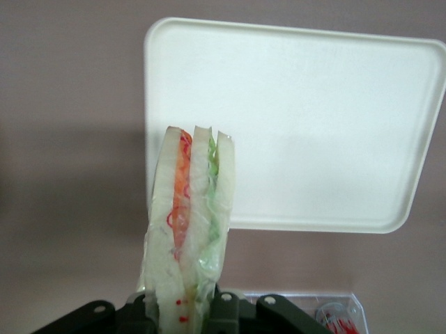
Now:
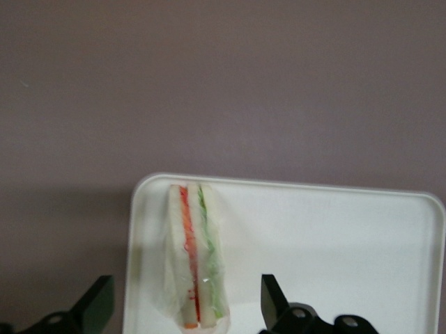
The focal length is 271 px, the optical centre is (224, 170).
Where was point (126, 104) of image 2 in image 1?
out of view
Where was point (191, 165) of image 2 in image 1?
[199, 9]
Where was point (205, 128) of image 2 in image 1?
out of view
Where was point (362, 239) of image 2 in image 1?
[364, 89]
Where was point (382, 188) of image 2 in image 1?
[391, 37]
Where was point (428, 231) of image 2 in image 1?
[431, 82]
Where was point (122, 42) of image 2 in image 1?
out of view
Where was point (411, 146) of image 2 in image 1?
out of view
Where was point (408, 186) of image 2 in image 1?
[420, 34]
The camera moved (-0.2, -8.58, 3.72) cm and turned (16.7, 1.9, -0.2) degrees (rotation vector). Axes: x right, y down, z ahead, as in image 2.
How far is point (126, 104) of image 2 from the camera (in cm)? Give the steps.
In image 1: out of view, so can't triangulate
Estimated depth: about 31.9 cm
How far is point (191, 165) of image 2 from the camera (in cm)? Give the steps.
In image 1: (199, 9)
Lens distortion: small
Corrected for the turn = (199, 9) rotated by (-16.7, -1.9, 0.2) degrees = (194, 102)
Shift in y = 102 - 165 = -63 px
Pixels from centre = 102 - 170 = -68 px
Depth = (focal length * move down - pixels from centre * move ahead) / shift = (271 * (-8.58) - (-68) * 3.72) / (-63) = (-2325.18 - (-252.96)) / (-63) = -2072.22 / (-63) = 32.9 cm
